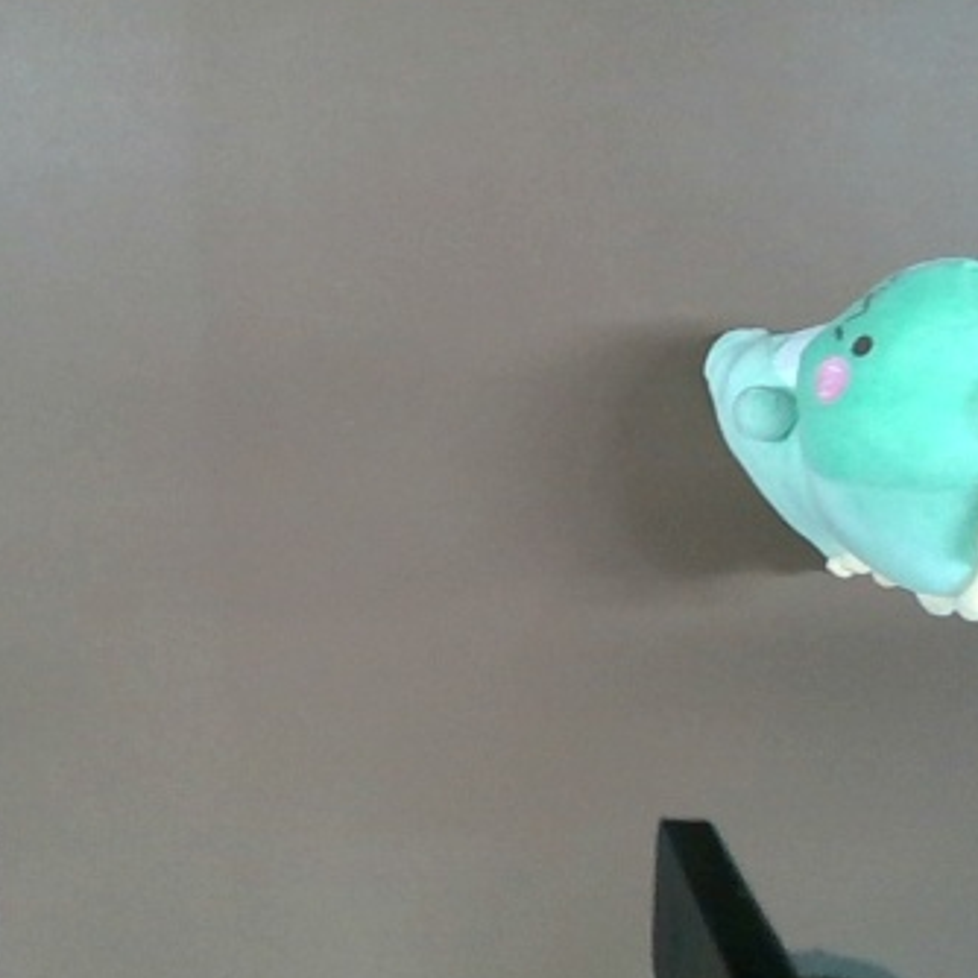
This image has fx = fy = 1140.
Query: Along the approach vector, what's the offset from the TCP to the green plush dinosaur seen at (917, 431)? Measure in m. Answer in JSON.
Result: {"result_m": 0.24}
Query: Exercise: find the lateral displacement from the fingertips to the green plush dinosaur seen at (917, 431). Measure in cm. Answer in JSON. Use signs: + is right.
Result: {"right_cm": 19}
